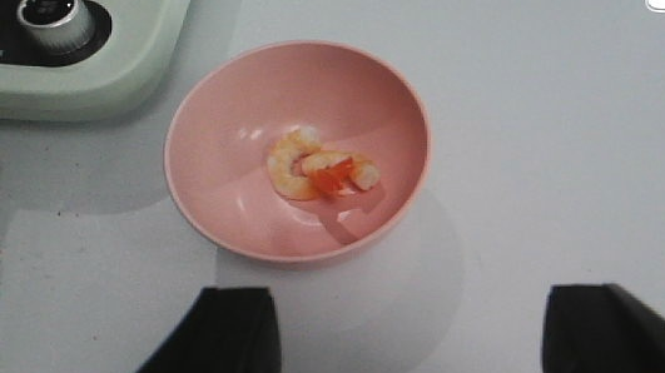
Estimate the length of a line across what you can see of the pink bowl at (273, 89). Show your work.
Actual size ≈ 13.1 cm
Edges: (165, 152), (428, 152)
Size in the image = 428 − 165 = 263 px
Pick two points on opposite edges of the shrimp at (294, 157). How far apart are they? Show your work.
Actual size ≈ 4.1 cm
Edges: (294, 130), (294, 199)
Size in the image = 199 − 130 = 69 px
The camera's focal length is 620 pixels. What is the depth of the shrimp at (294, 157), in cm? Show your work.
Distance from the camera = focal length × actual size / size in the image = 620 × 4.1 / 69 = 36.8 cm
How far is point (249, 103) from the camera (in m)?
0.35
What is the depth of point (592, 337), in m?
0.09
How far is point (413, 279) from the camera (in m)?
0.34
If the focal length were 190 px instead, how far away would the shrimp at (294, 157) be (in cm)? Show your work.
Distance from the camera = focal length × actual size / size in the image = 190 × 4.1 / 69 = 11.3 cm
